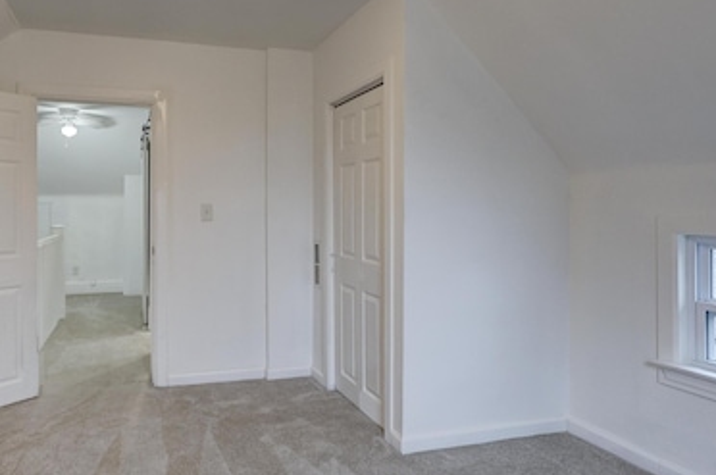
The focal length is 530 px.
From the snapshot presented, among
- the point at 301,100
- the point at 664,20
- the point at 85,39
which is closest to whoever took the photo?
the point at 664,20

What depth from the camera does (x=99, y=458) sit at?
2.35 metres

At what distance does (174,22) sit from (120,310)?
12.8 feet

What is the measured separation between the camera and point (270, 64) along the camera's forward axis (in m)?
3.50

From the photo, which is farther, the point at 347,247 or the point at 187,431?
the point at 347,247

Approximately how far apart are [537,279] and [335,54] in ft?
5.71

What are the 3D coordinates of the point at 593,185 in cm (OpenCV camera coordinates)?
(115, -28, 294)

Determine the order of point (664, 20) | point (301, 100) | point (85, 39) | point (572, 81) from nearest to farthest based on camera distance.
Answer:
point (664, 20)
point (572, 81)
point (85, 39)
point (301, 100)

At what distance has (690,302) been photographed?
2.64 metres

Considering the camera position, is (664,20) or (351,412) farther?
(351,412)

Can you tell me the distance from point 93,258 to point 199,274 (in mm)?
4426

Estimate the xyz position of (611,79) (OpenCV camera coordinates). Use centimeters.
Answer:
(102, -67, 239)

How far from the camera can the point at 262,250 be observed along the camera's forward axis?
142 inches

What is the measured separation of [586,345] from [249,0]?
8.29 ft

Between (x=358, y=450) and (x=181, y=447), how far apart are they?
0.86 metres

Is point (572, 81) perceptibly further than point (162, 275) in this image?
No

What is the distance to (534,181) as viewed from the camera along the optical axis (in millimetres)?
2946

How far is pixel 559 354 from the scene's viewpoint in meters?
3.09

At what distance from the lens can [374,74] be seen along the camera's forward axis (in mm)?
2835

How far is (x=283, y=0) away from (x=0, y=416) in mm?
2787

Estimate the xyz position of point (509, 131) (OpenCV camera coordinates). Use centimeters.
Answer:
(74, -55, 286)

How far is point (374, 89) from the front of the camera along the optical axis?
9.67 ft

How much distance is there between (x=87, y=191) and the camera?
6.77 metres
